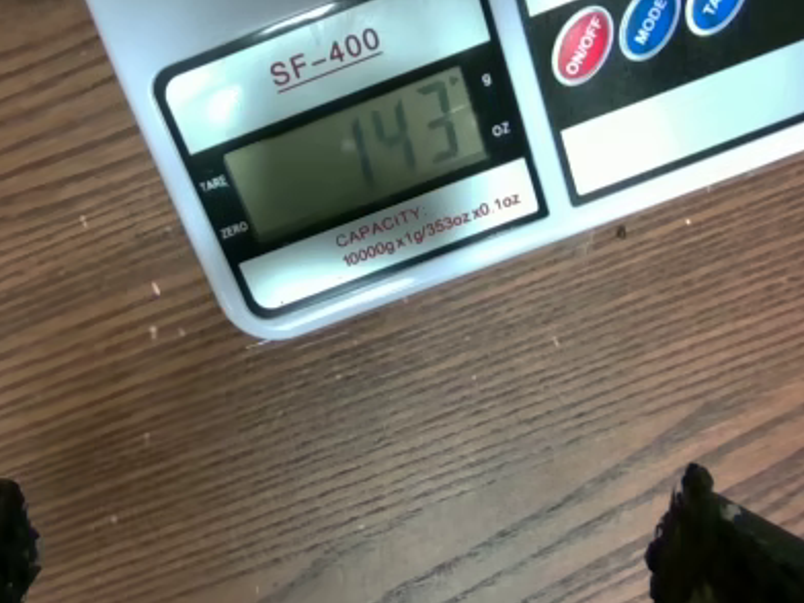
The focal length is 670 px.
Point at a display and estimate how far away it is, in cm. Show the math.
Location: (312, 173)
Opposite edges: (243, 200), (473, 113)
Apparent size = sqrt((473 - 243)^2 + (200 - 113)^2) = 246 px
Physical size: about 5.1 cm
Distance = focal length * physical size / apparent size = 670 * 5.1 / 246 = 13.9 cm
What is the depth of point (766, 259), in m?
0.164
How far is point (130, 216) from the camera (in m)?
0.157
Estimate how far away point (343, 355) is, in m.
0.165
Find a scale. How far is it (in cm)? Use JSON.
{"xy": [431, 87], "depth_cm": 13.5}
